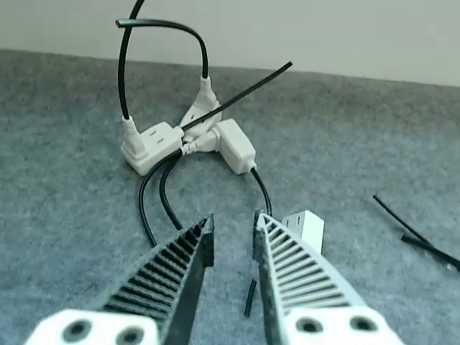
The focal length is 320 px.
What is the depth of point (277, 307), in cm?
7.9
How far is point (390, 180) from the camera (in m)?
0.32
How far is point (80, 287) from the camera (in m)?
0.23
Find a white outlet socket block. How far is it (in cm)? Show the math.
Position in the image: (144, 149)
Endpoints: (122, 145), (174, 151)
Apparent size = √((174 − 122)² + (151 − 145)²) = 52 px
Physical size ≈ 4.4 cm
Depth = focal length × physical size / apparent size = 320 × 4.4 / 52 = 27.1 cm
